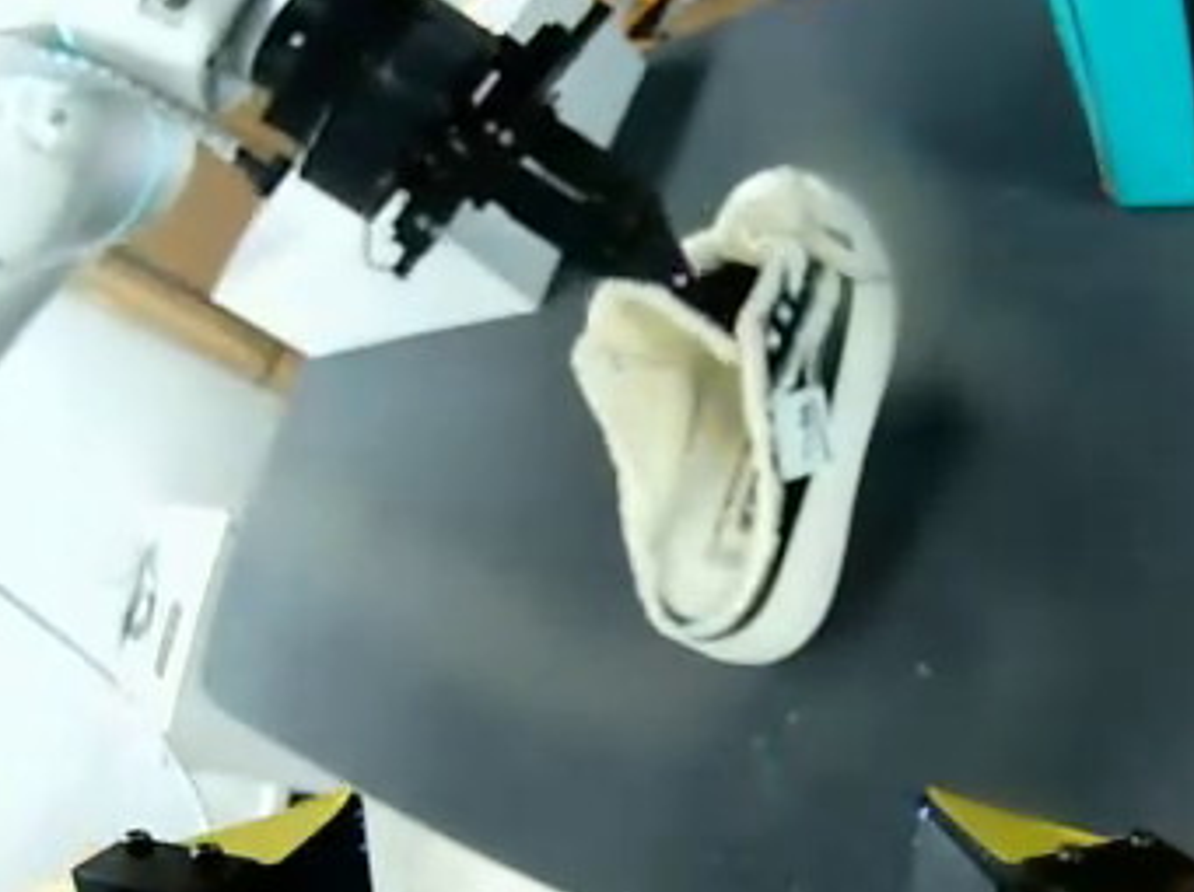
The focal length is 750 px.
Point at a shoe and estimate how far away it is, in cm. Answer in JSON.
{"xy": [779, 435], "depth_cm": 29.0}
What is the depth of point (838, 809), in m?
0.287
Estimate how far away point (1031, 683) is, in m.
0.258
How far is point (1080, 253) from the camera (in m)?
0.297
